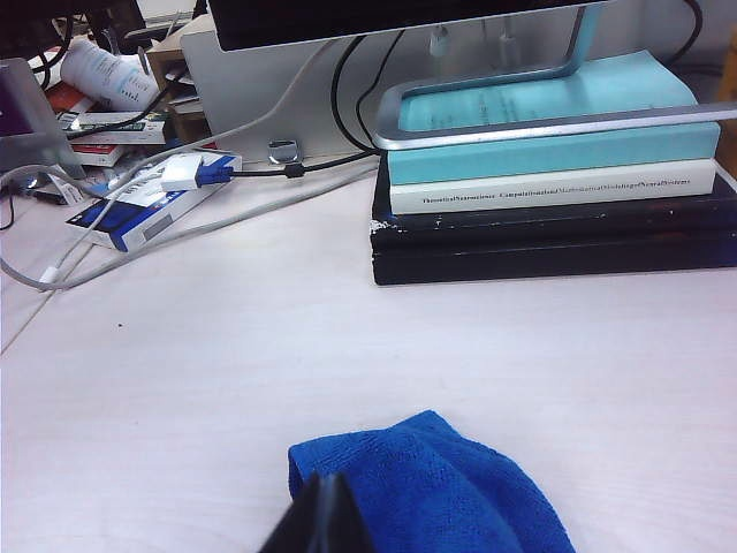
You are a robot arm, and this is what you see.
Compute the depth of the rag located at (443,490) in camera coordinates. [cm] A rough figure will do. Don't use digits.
Twenty-four centimetres
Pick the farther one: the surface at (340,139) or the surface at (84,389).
The surface at (340,139)
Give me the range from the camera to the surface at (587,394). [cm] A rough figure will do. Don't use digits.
Thirty-four centimetres
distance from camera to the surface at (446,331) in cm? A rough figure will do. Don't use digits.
Forty centimetres
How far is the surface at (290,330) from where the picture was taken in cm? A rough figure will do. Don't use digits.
Forty-two centimetres
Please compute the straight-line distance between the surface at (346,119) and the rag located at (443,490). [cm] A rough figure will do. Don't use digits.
Fifty centimetres
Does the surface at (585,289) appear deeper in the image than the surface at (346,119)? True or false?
False
